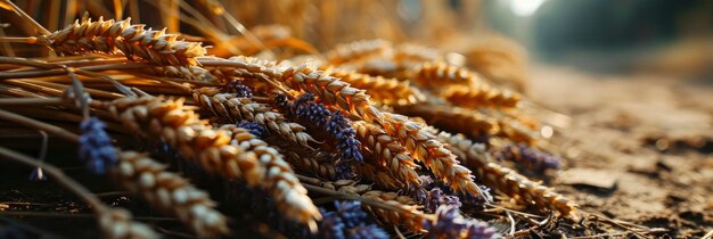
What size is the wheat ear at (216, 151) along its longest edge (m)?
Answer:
Around 0.082 m, longest side.
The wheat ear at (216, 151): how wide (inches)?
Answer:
Looks like 0.6 in.
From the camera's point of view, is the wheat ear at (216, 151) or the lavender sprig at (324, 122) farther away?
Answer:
The lavender sprig is further.
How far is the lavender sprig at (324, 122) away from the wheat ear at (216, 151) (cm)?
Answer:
About 7.0 cm, straight-line.
